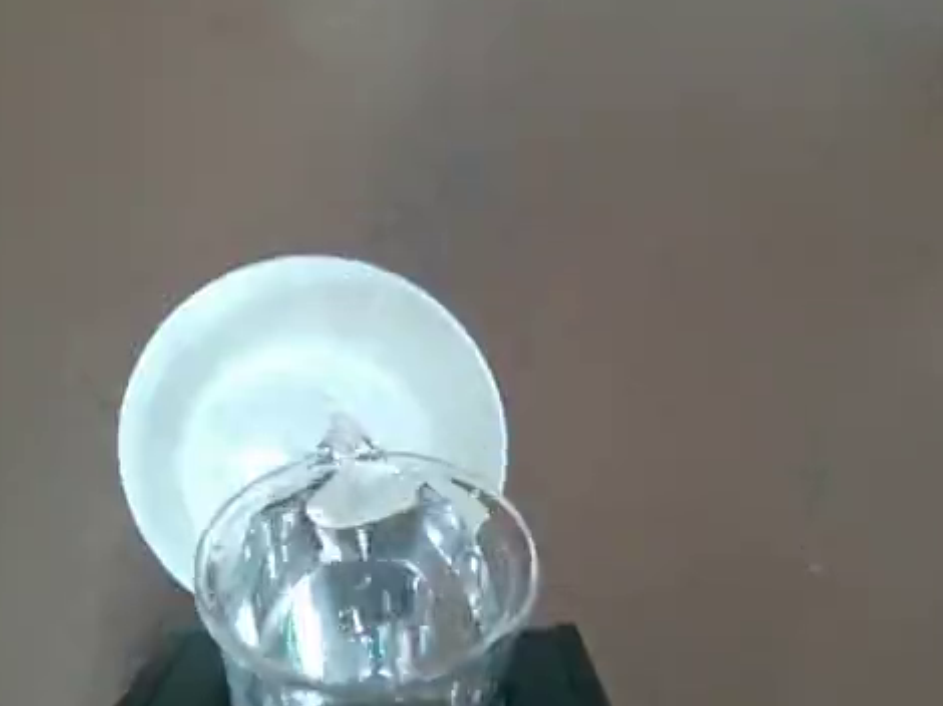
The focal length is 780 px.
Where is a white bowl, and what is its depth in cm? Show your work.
Pixel: (243, 412)
Endpoints: (120, 460), (477, 345)
Span in pixels = √((477 - 120)² + (460 - 345)²) = 375 px
Actual span ≈ 11.7 cm
Depth = focal length · actual span / span in pixels = 780 · 11.7 / 375 = 24.3 cm
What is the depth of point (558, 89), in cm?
35.0
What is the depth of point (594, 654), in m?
0.288
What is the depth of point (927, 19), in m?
0.419
